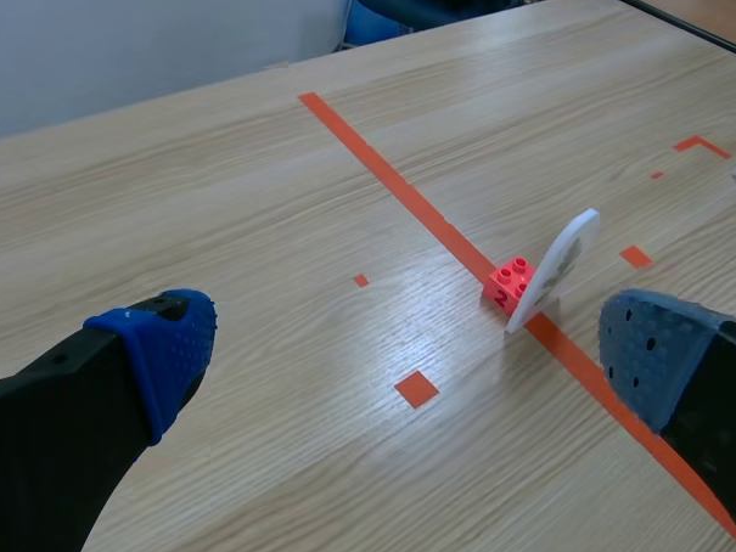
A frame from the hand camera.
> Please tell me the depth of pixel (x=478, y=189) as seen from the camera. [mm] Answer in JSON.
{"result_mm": 411}
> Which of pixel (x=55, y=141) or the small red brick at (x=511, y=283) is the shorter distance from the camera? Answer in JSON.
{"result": "small red brick at (x=511, y=283)"}
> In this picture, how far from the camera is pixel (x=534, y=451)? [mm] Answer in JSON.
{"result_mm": 267}
